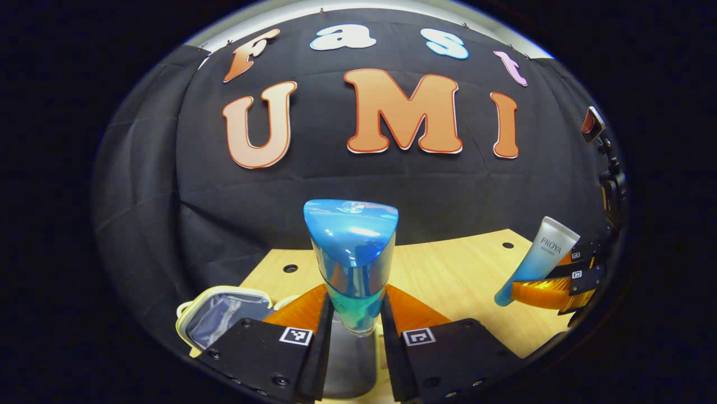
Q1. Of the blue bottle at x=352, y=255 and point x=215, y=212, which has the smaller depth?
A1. The blue bottle at x=352, y=255 is nearer.

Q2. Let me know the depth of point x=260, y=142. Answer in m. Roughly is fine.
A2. Its depth is about 0.51 m.

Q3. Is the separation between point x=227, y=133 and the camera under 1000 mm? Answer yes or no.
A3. Yes

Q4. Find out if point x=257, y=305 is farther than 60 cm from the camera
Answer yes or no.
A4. No

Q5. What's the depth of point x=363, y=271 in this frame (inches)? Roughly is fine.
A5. 3 in or so.

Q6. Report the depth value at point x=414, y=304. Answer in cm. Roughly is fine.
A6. 10 cm, roughly.

